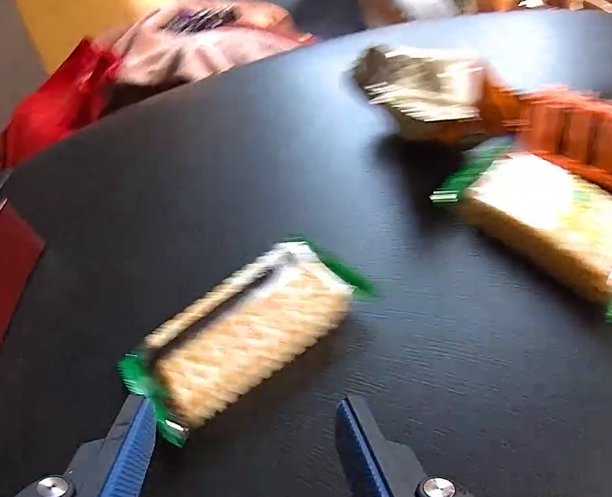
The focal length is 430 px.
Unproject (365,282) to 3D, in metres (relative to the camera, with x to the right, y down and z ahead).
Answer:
(0.028, 0.016, 0.202)

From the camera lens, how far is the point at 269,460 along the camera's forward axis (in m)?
0.15

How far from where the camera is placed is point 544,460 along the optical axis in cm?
12.6

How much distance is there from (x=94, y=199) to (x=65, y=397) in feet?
0.64

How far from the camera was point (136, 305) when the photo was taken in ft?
0.77

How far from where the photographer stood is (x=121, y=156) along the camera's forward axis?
377mm

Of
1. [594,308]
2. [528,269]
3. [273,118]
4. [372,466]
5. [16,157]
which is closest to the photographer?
[372,466]

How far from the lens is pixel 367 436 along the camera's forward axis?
9.3 centimetres

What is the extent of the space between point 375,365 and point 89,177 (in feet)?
1.08

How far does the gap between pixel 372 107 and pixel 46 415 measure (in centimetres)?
30.1

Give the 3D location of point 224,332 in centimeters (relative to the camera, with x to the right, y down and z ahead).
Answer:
(-3.5, 3.6, 18.1)

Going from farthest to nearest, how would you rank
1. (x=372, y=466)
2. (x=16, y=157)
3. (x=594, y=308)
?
(x=16, y=157)
(x=594, y=308)
(x=372, y=466)

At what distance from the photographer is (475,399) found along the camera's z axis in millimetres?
151

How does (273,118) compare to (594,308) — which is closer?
(594,308)

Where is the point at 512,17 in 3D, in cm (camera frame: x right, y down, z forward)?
(22.9, -25.0, 37.5)

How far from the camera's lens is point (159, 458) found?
166 mm

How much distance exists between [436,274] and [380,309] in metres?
0.03

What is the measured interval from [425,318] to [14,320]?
0.28 m

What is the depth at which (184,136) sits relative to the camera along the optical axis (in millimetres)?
362

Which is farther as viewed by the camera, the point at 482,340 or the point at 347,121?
the point at 347,121

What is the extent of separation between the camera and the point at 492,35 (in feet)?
1.16

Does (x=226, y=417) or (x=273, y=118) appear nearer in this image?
(x=226, y=417)

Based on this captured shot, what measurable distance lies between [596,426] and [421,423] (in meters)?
0.07
